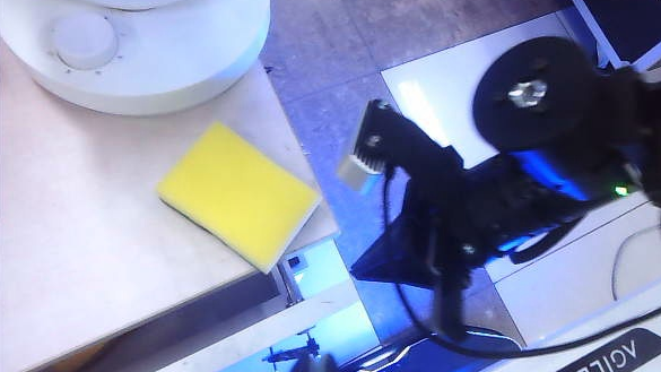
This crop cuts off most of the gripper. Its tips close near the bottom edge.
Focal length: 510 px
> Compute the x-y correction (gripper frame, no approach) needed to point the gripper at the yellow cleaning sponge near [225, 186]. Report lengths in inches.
left: 3.8 in; down: 4.7 in
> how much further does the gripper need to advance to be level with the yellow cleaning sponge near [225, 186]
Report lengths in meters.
0.250 m
